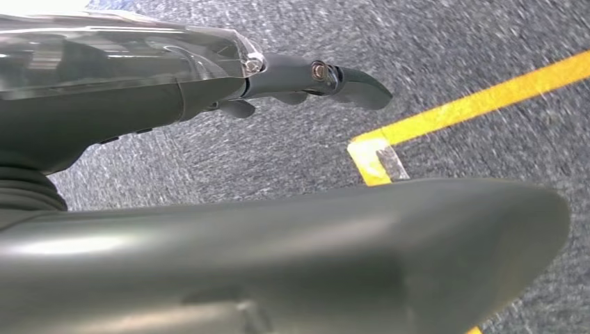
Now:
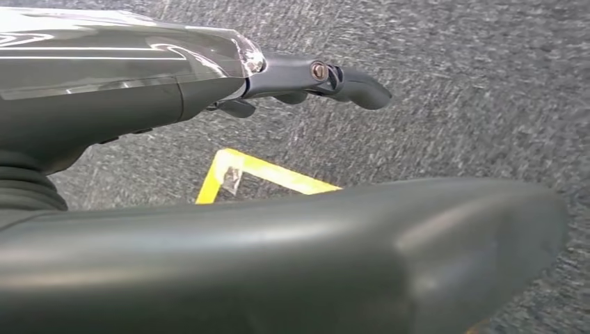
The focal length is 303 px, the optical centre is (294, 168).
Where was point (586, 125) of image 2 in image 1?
out of view
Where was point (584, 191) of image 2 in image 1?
out of view
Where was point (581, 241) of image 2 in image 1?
out of view
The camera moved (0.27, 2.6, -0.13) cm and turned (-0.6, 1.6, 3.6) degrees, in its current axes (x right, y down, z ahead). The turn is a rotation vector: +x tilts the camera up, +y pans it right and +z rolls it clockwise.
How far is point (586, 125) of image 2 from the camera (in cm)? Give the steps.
Match in image 1: out of view, so can't triangulate
Depth ≈ 29.0 cm
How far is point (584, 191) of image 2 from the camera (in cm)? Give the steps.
Match in image 1: out of view, so can't triangulate
Depth ≈ 29.6 cm
